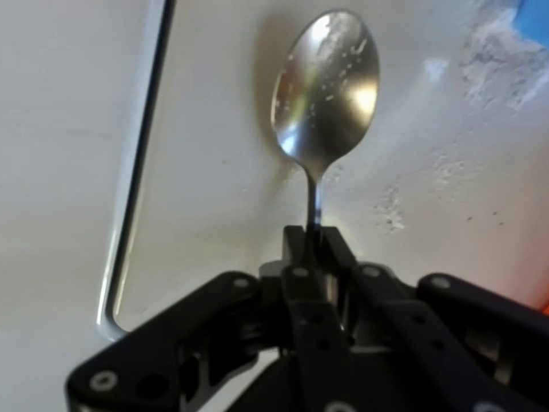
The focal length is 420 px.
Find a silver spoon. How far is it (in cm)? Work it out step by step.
Location: (327, 91)
Edge pixels: (273, 95), (363, 137)
Apparent size = √((363 - 273)² + (137 - 95)²) = 99 px
Real size ≈ 3.6 cm
Depth = focal length · real size / apparent size = 420 · 3.6 / 99 = 15.3 cm
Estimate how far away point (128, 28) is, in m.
0.128
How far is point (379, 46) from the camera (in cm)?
14.7
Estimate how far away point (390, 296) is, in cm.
11.3
